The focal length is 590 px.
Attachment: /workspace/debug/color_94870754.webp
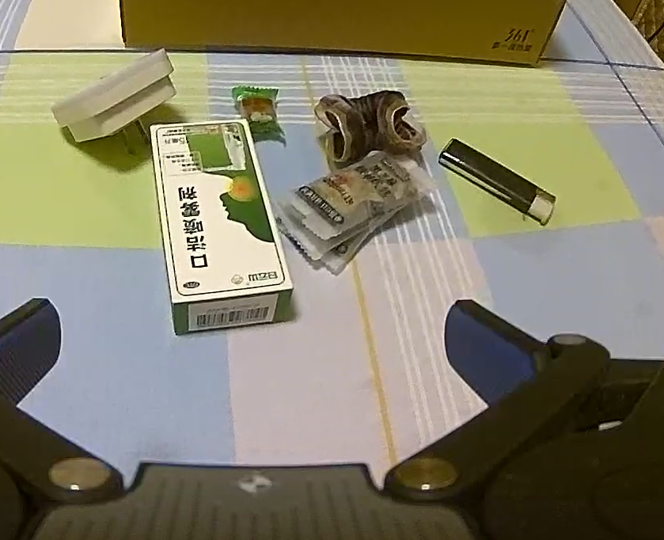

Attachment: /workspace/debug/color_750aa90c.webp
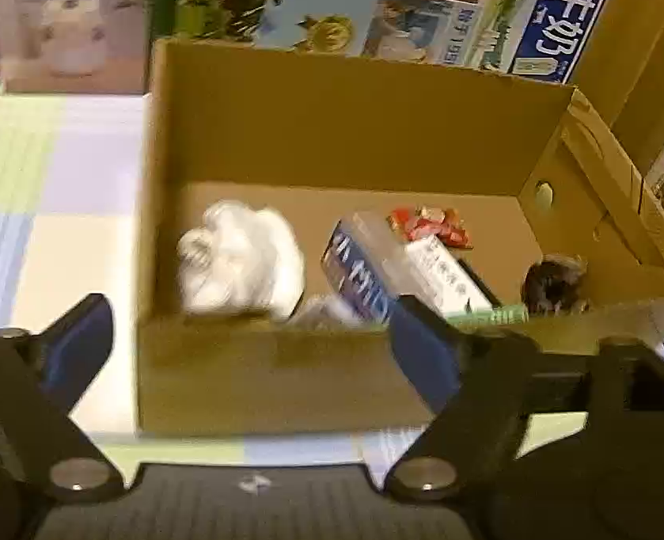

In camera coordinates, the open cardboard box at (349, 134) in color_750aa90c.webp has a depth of 441 mm.
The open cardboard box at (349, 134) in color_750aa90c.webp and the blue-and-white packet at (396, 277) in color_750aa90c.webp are 128 mm apart.
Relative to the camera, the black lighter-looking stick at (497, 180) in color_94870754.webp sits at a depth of 370 mm.
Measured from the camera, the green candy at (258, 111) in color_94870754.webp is 359 mm away.
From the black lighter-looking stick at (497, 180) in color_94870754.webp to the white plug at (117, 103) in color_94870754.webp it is 238 mm.
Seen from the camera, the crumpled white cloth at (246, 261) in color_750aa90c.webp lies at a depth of 365 mm.
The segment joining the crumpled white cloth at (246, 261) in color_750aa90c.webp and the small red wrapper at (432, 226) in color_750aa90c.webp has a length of 172 mm.
